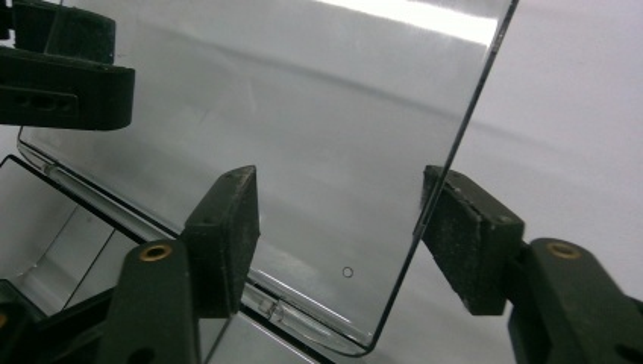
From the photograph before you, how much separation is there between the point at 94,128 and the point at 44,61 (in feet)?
0.079

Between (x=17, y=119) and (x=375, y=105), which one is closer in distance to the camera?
(x=17, y=119)

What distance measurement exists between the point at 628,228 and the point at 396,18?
0.458 ft

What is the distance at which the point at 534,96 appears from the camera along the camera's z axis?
0.151 m

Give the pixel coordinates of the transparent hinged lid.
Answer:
(304, 152)

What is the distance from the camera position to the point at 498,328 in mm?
122

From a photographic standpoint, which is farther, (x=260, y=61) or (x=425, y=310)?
(x=260, y=61)

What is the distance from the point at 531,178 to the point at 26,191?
0.930 feet

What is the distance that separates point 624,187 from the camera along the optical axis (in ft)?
0.421

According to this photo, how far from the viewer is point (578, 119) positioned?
0.466ft

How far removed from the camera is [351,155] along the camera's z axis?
0.156 metres

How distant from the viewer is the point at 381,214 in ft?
0.456

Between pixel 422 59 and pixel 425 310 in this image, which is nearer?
pixel 425 310

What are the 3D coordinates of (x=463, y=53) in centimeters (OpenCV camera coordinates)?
(6.9, -6.2, 15.9)

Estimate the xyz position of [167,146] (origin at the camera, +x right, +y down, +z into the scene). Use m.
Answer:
(-0.089, -0.020, 0.191)

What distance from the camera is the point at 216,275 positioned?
2.47 inches

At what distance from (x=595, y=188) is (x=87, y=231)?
0.245m

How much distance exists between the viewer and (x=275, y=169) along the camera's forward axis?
0.545 feet
